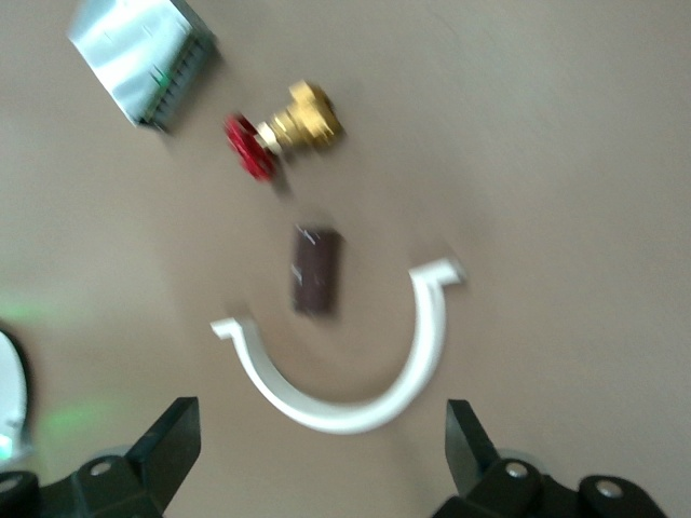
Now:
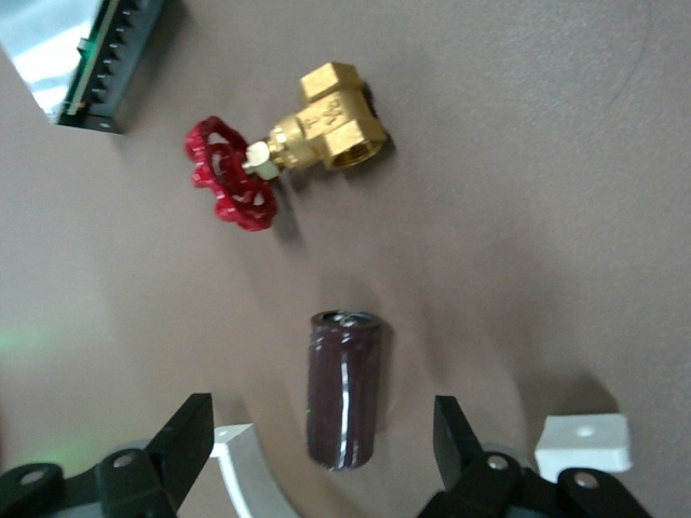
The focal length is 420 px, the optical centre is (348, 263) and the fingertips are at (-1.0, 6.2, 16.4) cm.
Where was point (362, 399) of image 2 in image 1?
[324, 270]
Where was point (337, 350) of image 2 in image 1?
[309, 240]
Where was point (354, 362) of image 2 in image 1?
[319, 246]
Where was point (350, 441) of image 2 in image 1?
[317, 296]
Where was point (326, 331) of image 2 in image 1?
[303, 230]
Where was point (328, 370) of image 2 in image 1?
[303, 251]
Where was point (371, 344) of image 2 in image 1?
[329, 240]
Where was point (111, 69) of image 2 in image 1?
[172, 91]
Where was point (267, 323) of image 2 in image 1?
[265, 244]
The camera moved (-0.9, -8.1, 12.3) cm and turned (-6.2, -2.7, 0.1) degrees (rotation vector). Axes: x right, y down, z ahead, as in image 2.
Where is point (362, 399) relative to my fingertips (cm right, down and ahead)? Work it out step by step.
Same point in image 1: (324, 270)
Lens distortion: small
With the camera's turn undone = (324, 270) rotated by (6.2, 2.7, -0.1) degrees = (344, 224)
Shift in y = 224 - 399 = -175 px
Pixels from centre = 224 - 263 = -39 px
Depth = (focal length * move down - pixels from centre * move ahead) / shift = (420 * (-8.1) - (-39) * 12.3) / (-175) = (-3402 - (-479.7)) / (-175) = -2922.3 / (-175) = 16.7 cm
Right of the camera = (x - centre x) * depth / focal length = (362 - 348) * 16.7 / 420 = 0.6 cm
Down from the camera = (y - centre y) * depth / focal length = (399 - 263) * 16.7 / 420 = 5.4 cm
Offset = (right, down, depth) - fingertips = (0.6, 5.4, 16.7) - (-1.0, 6.2, 16.4) = (1.6, -0.8, 0.3) cm
Between the fingers? yes
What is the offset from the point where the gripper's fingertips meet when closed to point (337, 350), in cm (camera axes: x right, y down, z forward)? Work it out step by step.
Same point in image 1: (309, 240)
Lens distortion: small
With the camera's turn undone = (309, 240) rotated by (6.2, 2.7, -0.1) degrees = (328, 194)
Shift in y = 194 - 350 = -156 px
Pixels from centre = 194 - 263 = -69 px
Depth = (focal length * move down - pixels from centre * move ahead) / shift = (420 * (-8.1) - (-69) * 12.3) / (-156) = (-3402 - (-848.7)) / (-156) = -2553.3 / (-156) = 16.4 cm
Right of the camera = (x - centre x) * depth / focal length = (337 - 348) * 16.4 / 420 = -0.4 cm
Down from the camera = (y - centre y) * depth / focal length = (350 - 263) * 16.4 / 420 = 3.4 cm
Offset = (right, down, depth) - fingertips = (-0.4, 3.4, 16.4) - (-1.0, 6.2, 16.4) = (0.6, -2.8, 0.0) cm
Between the fingers? no
